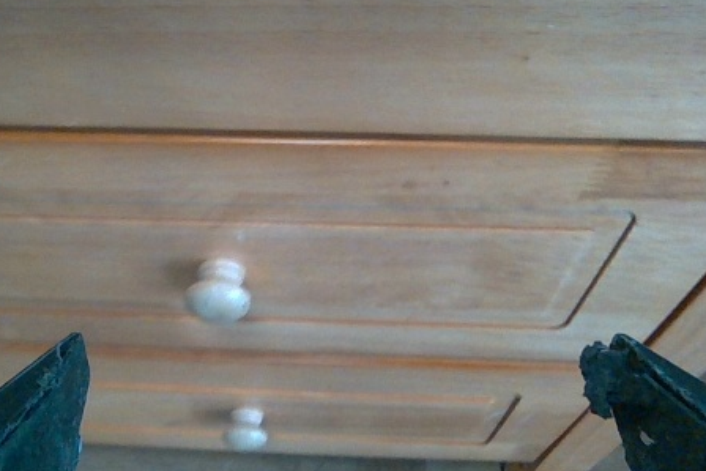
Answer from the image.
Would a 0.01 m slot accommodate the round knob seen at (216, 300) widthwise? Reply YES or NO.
NO

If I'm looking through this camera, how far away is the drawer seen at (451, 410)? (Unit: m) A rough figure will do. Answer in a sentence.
From where the picture was taken, the drawer seen at (451, 410) is about 0.34 m away.

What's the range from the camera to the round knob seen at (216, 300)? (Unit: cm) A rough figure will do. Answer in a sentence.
The depth of the round knob seen at (216, 300) is 23 cm.

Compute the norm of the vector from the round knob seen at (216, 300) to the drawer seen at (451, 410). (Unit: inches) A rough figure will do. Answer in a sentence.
The 3D distance between the round knob seen at (216, 300) and the drawer seen at (451, 410) comes to 7 in.

